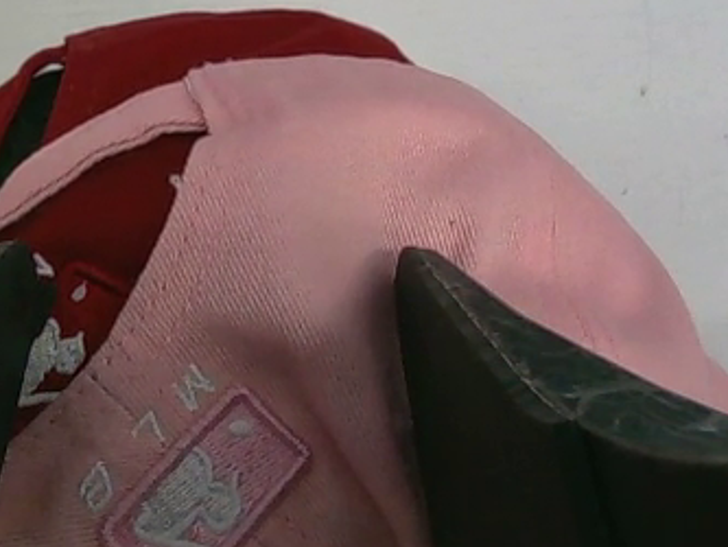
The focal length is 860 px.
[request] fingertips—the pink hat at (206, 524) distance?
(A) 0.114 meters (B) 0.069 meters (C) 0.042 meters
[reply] (C) 0.042 meters
